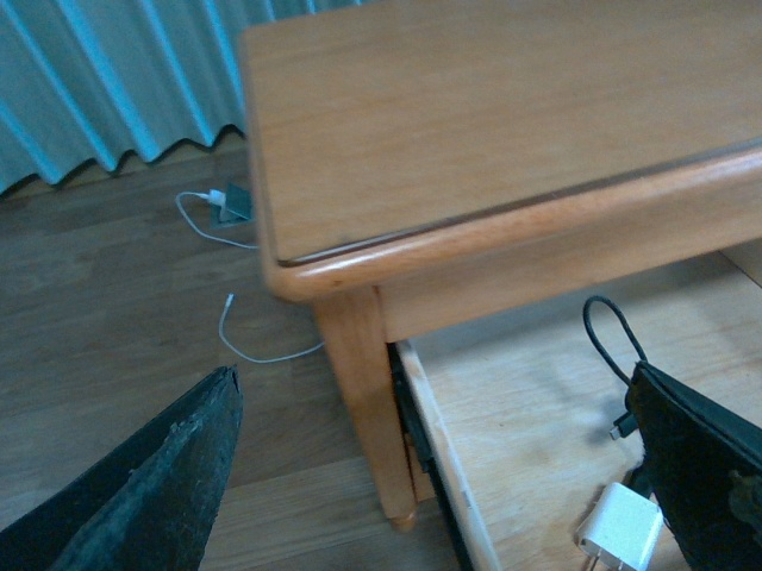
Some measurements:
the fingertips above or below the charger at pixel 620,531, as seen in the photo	above
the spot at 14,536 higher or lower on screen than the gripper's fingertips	lower
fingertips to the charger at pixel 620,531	27.6 cm
